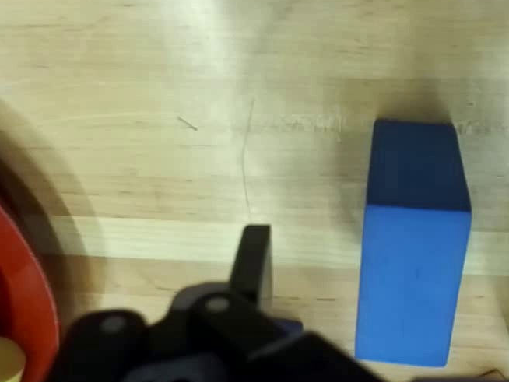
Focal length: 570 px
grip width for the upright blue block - 34 millimeters
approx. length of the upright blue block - 100 millimeters
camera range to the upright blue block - 193 millimeters
